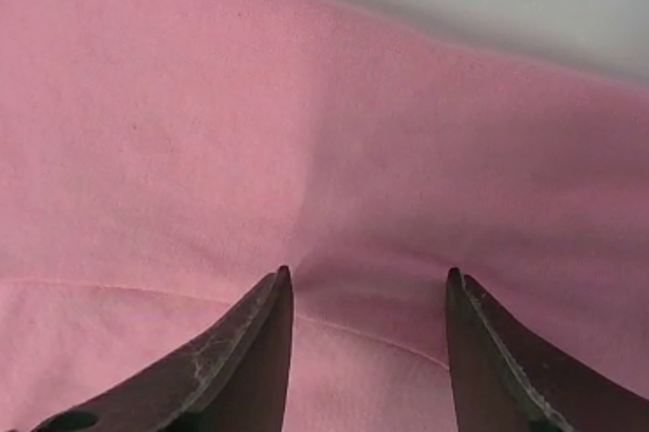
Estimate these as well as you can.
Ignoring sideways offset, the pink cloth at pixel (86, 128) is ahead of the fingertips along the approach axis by 4.2 centimetres.
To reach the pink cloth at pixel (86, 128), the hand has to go left.
